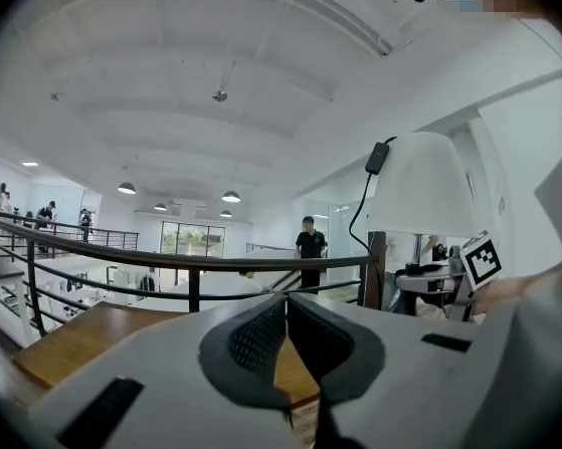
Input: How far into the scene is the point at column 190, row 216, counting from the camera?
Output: 230.8 in
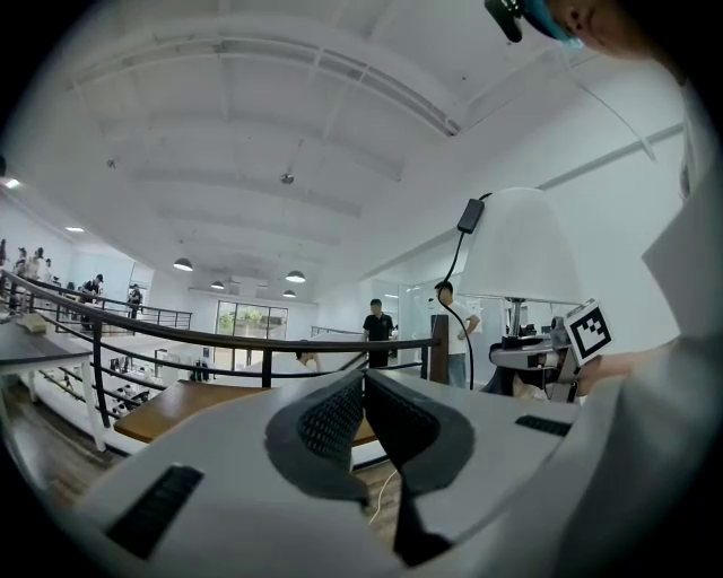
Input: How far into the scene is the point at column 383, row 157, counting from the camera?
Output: 91.1 in
